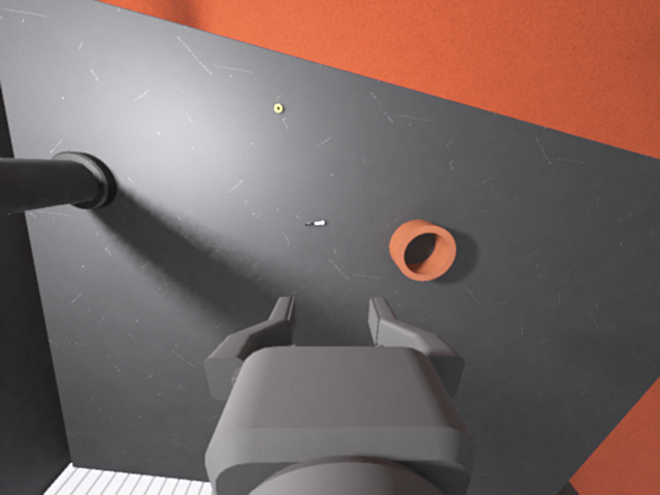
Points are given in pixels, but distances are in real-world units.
- line length the spot at (545,483) to the spot at (315,6): 1785 mm
- the spot at (545,483) distance from lens: 674 mm
- lens-to-spot at (137,65) distance: 336 mm
- the spot at (142,482) range from camera: 616 mm
- the spot at (146,376) ↔ the spot at (375,169) distance: 661 mm
- depth to the spot at (146,376): 520 mm
- direct distance the spot at (448,202)–the spot at (142,482): 1023 mm
- the spot at (315,6) to the spot at (448,202) depth separation: 494 mm
